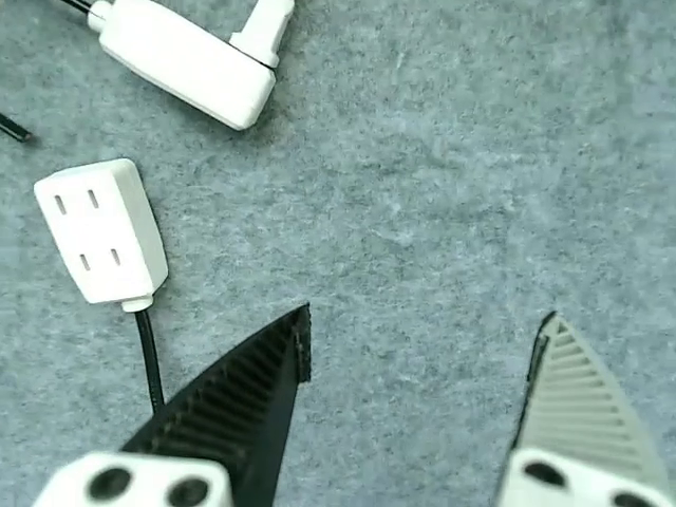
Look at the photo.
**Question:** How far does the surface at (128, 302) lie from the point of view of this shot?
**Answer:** 183 mm.

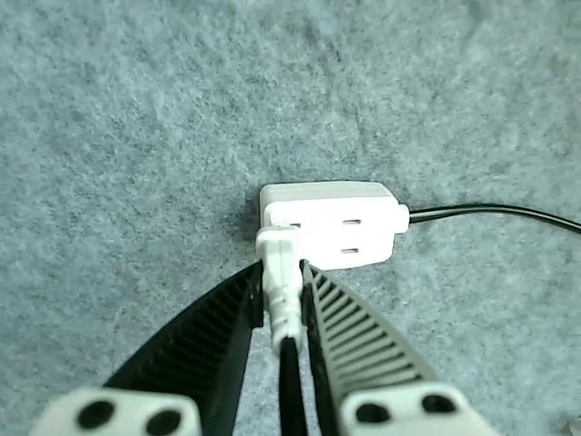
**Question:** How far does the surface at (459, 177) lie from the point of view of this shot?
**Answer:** 165 mm.

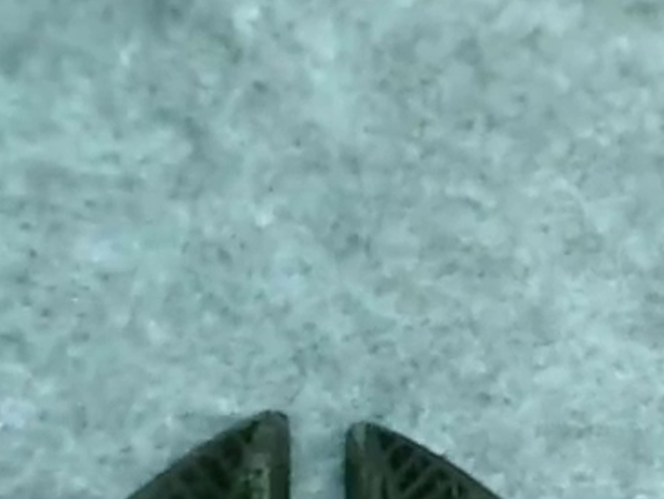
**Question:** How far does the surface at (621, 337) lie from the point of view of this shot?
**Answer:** 114 mm.

